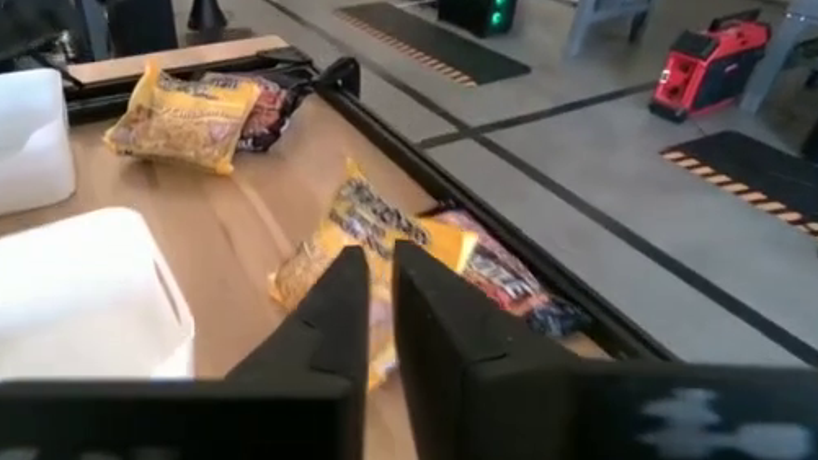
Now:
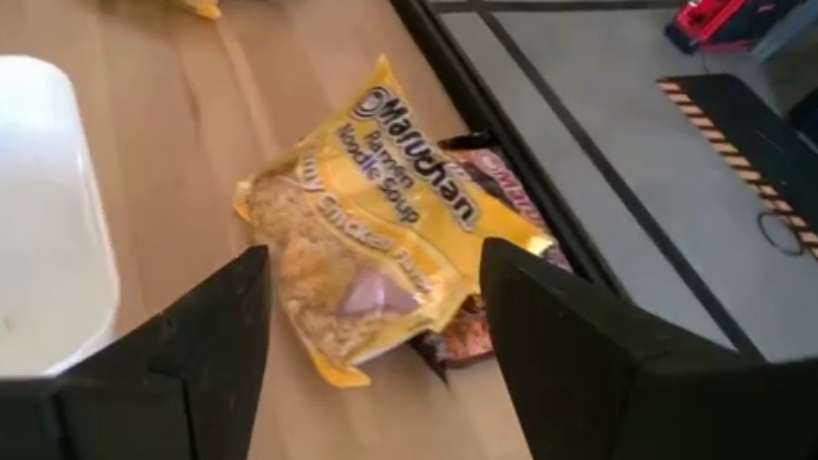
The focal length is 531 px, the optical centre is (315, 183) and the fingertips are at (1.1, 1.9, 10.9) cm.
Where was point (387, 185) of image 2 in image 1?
[369, 239]
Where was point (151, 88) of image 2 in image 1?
[193, 229]
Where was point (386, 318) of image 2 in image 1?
[382, 331]
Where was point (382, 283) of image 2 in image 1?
[379, 303]
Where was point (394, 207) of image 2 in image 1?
[377, 253]
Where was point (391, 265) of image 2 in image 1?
[381, 290]
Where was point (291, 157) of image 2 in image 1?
[299, 243]
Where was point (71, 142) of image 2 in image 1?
[147, 260]
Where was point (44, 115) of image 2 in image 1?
[129, 243]
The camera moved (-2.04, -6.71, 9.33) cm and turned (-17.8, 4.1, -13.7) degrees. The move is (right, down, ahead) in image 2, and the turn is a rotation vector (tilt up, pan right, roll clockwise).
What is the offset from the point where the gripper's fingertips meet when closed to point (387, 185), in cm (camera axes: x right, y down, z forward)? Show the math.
Same point in image 1: (369, 239)
Lens distortion: small
Corrected for the turn = (369, 239) rotated by (17.8, -4.1, 13.7) degrees = (336, 81)
Shift in y = 81 − 185 = -104 px
Pixels from centre = 81 − 183 = -102 px
Depth = (focal length × move down − pixels from centre × move ahead) / shift = (531 × (-6.71) − (-102) × 9.33) / (-104) = (-3563.01 − (-951.66)) / (-104) = -2611.35 / (-104) = 25.1 cm
Right of the camera = (x − centre x) × depth / focal length = (387 − 315) × 25.1 / 531 = 3.4 cm
Down from the camera = (y − centre y) × depth / focal length = (185 − 183) × 25.1 / 531 = 0.1 cm
Offset = (right, down, depth) − fingertips = (3.4, 0.1, 25.1) − (1.1, 1.9, 10.9) = (2.3, -1.8, 14.2) cm
Would the fingertips close on that exact spot? no
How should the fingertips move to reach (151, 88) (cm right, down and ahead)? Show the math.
Same point in image 1: (193, 229)
Lens distortion: small
Corrected for the turn = (193, 229) rotated by (17.8, -4.1, 13.7) degrees = (160, 26)
Shift in y = 26 − 88 = -62 px
Pixels from centre = 26 − 183 = -157 px
Depth = (focal length × move down − pixels from centre × move ahead) / shift = (531 × (-6.71) − (-157) × 9.33) / (-62) = (-3563.01 − (-1464.81)) / (-62) = -2098.2 / (-62) = 33.8 cm
Right of the camera = (x − centre x) × depth / focal length = (151 − 315) × 33.8 / 531 = -10.4 cm
Down from the camera = (y − centre y) × depth / focal length = (88 − 183) × 33.8 / 531 = -6.0 cm
Offset = (right, down, depth) − fingertips = (-10.4, -6.0, 33.8) − (1.1, 1.9, 10.9) = (-11.5, -7.9, 22.9) cm
Would the fingertips close on that exact spot? no
